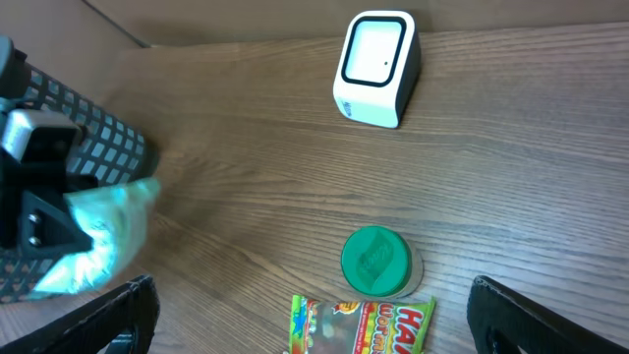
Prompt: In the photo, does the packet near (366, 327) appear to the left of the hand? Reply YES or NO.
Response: NO

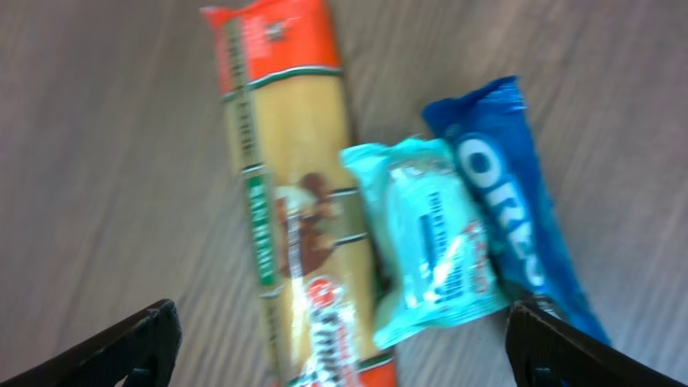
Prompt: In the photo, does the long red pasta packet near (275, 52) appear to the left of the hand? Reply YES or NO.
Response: YES

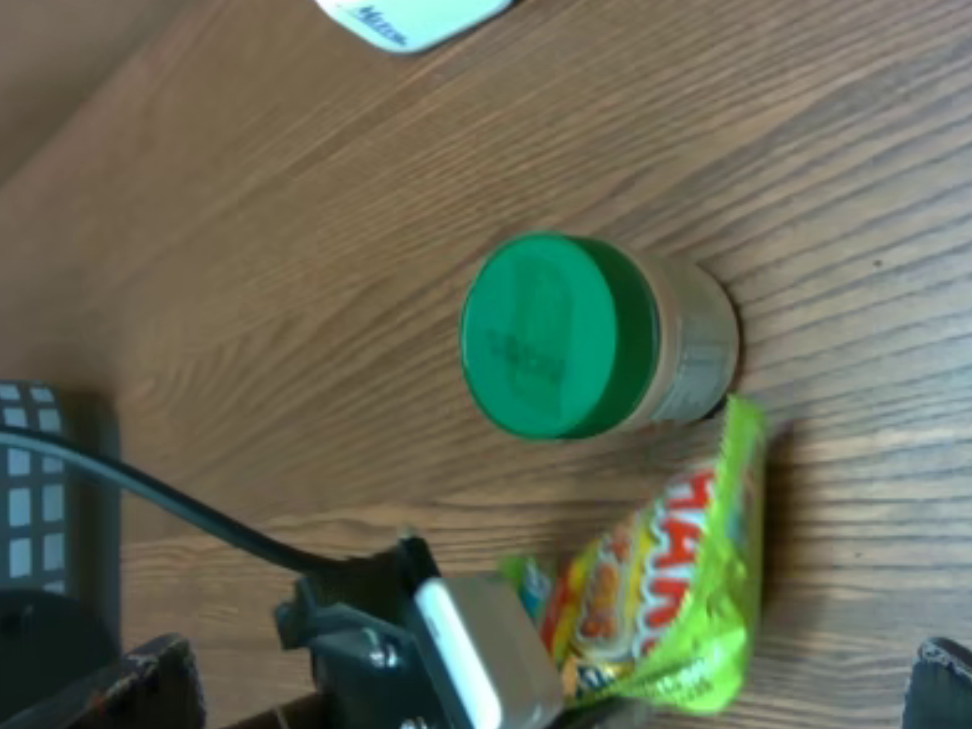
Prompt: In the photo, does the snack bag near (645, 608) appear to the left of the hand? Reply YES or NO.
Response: NO

